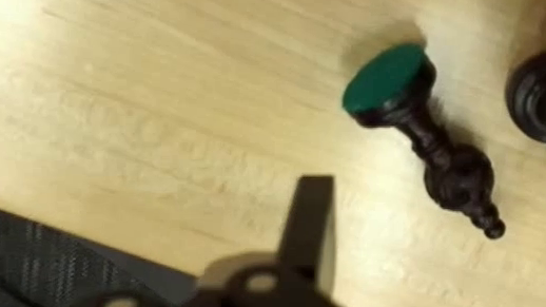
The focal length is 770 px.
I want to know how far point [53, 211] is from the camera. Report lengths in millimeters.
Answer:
Roughly 266mm.
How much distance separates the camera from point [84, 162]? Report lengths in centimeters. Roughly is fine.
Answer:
Roughly 26cm.
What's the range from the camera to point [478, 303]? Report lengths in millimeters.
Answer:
Roughly 263mm.
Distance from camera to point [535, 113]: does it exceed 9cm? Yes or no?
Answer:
Yes.
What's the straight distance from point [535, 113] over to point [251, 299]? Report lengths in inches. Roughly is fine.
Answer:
Roughly 5in.
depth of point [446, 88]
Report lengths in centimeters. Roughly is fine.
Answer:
Roughly 23cm.
